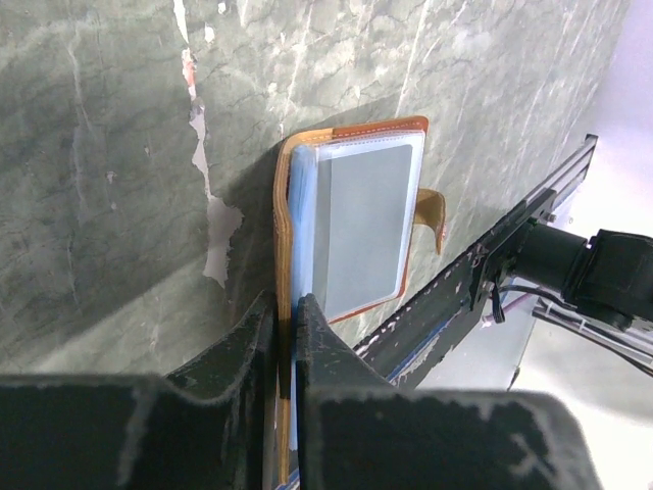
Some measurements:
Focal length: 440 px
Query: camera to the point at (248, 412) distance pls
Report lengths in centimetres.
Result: around 7 centimetres
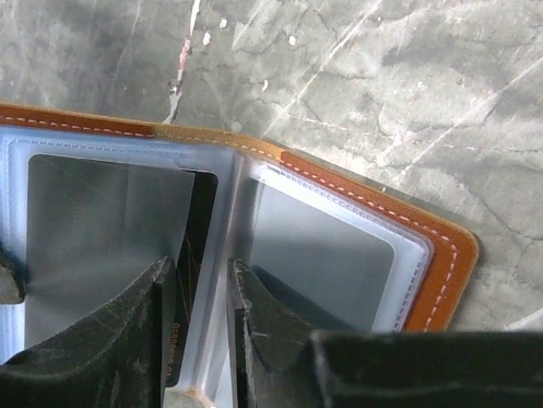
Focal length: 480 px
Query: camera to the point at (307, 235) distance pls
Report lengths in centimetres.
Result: around 13 centimetres
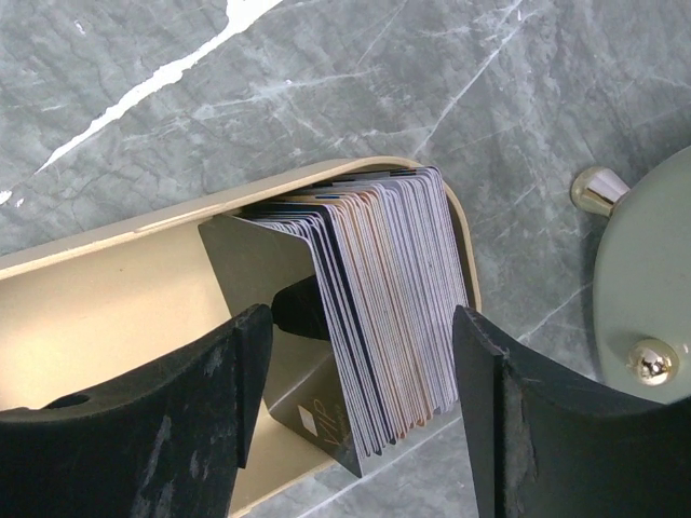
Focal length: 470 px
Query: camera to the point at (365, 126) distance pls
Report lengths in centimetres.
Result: around 20 centimetres
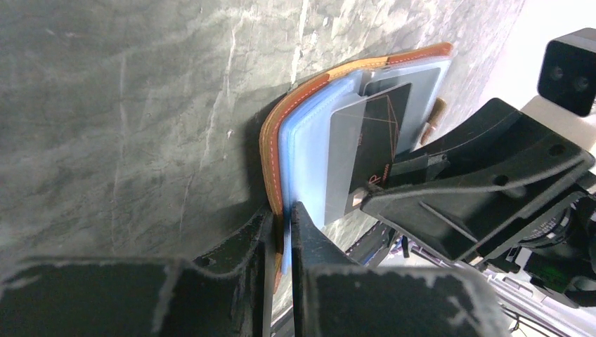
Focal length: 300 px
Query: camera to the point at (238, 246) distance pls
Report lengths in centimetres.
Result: around 9 centimetres
